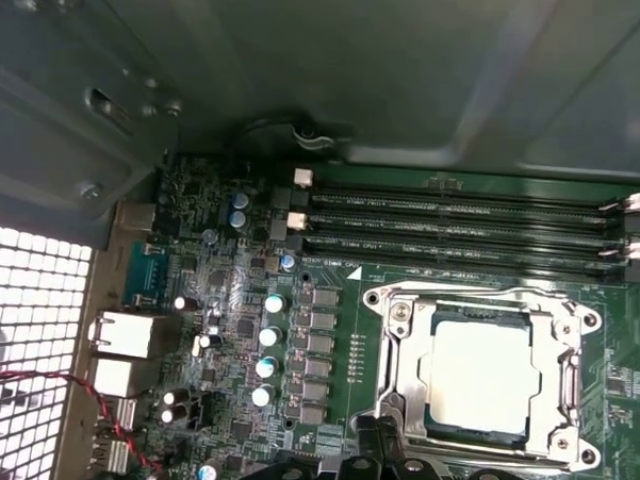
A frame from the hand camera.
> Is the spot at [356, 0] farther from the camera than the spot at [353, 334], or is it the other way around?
The spot at [353, 334].
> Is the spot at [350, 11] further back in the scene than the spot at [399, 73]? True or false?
False.
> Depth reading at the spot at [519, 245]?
18.8 centimeters.
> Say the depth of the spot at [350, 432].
18.3 centimeters.
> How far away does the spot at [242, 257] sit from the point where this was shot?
20.5 centimeters.
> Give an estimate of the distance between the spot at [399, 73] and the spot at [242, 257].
11.3 centimeters.
